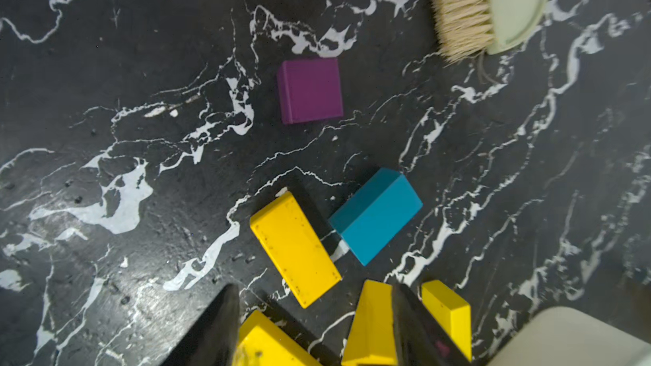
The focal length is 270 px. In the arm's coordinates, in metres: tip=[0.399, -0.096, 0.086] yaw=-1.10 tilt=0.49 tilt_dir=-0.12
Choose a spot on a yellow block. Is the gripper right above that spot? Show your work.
Yellow block: at (281, 228)
Where the gripper would land: (287, 234)
Gap right in the picture ≈ -0.003 m
Gap up in the picture ≈ 0.004 m
Picture right, in the arm's axes = (cos(yaw), sin(yaw)) = (cos(-1.10), sin(-1.10)) = (0.454, -0.891)
Picture up, in the arm's axes = (-sin(yaw), cos(yaw)) = (0.891, 0.454)
Move = gap right × picture right + gap up × picture up = -0.003 × (0.454, -0.891) + 0.004 × (0.891, 0.454) = (0.002, 0.004) m
New position = tip + move = (0.399, -0.096) + (0.002, 0.004) = (0.401, -0.092) m
Distance to move = √(0.002² + 0.004²) = 0.004 m
Lined up (within 0.02 m)? 0.004 < 0.02, so yes
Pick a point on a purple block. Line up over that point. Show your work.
Purple block: at (308, 79)
Where the gripper would land: (287, 234)
Gap right in the picture ≈ 0.009 m
Gap up in the picture ≈ 0.080 m
Picture right, in the arm's axes = (cos(yaw), sin(yaw)) = (cos(-1.10), sin(-1.10)) = (0.454, -0.891)
Picture up, in the arm's axes = (-sin(yaw), cos(yaw)) = (0.891, 0.454)
Move = gap right × picture right + gap up × picture up = 0.009 × (0.454, -0.891) + 0.080 × (0.891, 0.454) = (0.075, 0.028) m
New position = tip + move = (0.399, -0.096) + (0.075, 0.028) = (0.474, -0.068) m
Distance to move = √(0.075² + 0.028²) = 0.080 m
Lined up already (within 0.02 m)? 0.080 ≥ 0.02, so no
